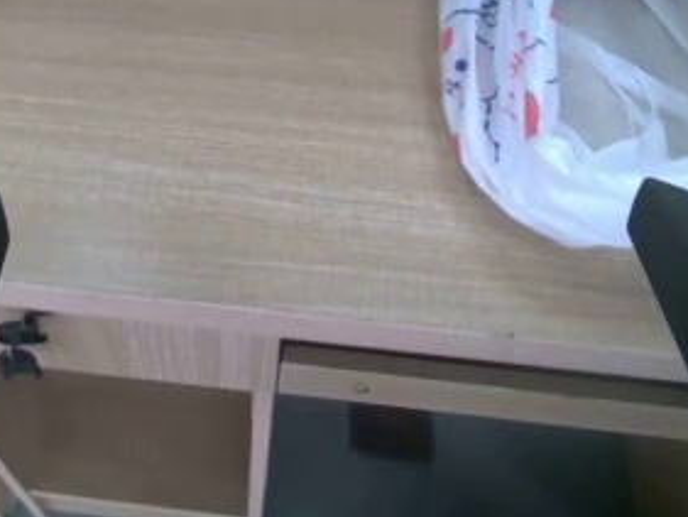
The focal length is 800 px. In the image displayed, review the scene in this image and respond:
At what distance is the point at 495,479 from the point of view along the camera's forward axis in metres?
1.14

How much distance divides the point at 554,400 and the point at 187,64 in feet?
1.08

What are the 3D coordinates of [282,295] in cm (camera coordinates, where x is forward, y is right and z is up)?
(43.5, -3.5, -2.0)

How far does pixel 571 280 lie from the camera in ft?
1.54

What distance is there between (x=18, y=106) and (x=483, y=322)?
0.31 meters

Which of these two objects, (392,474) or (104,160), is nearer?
(104,160)

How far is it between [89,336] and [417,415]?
30.05 inches

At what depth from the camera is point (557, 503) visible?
3.725ft

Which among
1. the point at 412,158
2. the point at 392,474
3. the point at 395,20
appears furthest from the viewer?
the point at 392,474

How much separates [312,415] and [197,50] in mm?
740

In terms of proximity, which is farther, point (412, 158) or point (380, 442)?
point (380, 442)

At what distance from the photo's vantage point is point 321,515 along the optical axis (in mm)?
1080

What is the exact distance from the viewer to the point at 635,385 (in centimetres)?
54.4

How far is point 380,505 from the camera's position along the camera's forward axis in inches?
43.21

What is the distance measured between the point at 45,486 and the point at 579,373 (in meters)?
0.67

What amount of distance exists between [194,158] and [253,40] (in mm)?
108

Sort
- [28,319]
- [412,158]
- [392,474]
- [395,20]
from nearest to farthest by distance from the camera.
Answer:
[28,319] < [412,158] < [395,20] < [392,474]

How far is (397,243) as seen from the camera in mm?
464

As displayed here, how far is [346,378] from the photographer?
534mm

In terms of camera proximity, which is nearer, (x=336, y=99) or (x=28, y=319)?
(x=28, y=319)

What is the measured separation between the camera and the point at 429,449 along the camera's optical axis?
1152mm

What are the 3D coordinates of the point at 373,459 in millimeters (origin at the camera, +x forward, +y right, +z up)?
(1133, 36, -281)

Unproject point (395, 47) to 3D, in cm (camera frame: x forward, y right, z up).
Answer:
(54.5, 3.2, 14.3)
